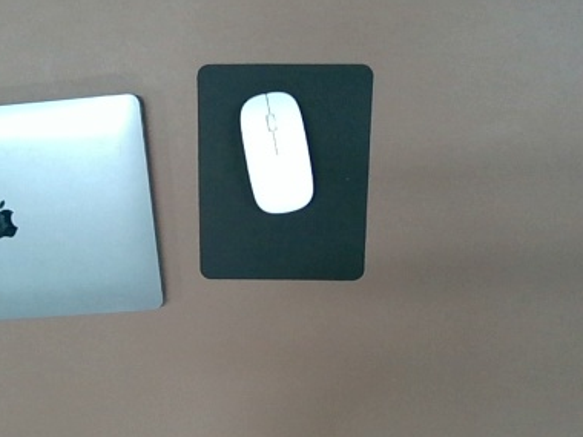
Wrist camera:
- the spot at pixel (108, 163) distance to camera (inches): 22
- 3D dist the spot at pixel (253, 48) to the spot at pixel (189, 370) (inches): 13
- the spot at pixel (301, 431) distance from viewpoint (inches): 25
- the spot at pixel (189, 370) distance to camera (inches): 24
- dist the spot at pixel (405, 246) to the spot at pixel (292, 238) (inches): 4
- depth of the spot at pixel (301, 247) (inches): 23
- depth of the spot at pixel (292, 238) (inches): 23
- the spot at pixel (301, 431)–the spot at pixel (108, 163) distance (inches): 14
